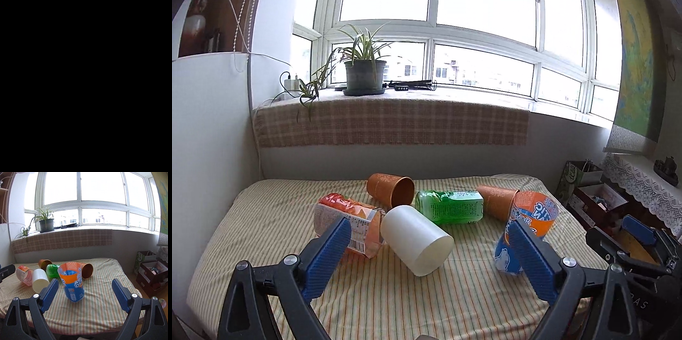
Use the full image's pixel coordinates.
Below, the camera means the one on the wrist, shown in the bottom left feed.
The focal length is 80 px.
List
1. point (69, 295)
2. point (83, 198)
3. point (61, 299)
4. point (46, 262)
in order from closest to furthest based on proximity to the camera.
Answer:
point (69, 295)
point (61, 299)
point (46, 262)
point (83, 198)

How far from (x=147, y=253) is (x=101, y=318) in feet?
2.567

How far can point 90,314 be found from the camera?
0.609ft

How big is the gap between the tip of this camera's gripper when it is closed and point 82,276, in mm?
229

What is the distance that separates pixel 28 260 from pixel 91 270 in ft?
1.968

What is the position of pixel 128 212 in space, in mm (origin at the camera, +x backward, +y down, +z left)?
(-1141, -820, -821)

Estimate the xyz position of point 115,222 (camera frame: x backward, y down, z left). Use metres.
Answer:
(-1.263, -0.607, -0.565)

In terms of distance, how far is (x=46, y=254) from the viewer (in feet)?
1.943

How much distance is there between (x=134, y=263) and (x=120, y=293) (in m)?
0.766

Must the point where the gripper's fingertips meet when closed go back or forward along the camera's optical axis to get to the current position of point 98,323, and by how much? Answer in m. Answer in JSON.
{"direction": "forward", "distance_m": 0.024}

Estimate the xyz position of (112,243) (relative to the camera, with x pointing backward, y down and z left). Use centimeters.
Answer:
(-59.1, -9.9, -22.6)

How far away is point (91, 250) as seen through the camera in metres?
0.602

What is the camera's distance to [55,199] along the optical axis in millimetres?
1032

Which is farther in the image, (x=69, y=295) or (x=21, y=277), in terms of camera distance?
(x=21, y=277)

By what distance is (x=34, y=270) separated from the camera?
0.295 metres

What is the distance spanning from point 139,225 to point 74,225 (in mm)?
1363

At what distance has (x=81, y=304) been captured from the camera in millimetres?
223

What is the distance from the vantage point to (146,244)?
60.8 centimetres

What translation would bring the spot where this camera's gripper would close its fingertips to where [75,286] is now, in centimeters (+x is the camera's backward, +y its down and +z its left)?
(-7.1, 4.1, 2.6)

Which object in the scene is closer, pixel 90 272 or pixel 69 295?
pixel 69 295

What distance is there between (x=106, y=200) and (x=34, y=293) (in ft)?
5.025

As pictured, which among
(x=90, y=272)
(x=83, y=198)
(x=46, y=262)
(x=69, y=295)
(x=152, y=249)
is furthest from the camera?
(x=83, y=198)

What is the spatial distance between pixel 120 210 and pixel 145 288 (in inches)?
51.11

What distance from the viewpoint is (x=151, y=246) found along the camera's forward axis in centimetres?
62.1

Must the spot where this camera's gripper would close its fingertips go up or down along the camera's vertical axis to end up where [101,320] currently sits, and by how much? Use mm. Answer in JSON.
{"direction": "down", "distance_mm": 138}

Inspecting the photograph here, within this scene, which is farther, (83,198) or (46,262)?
(83,198)

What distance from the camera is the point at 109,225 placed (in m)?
1.259
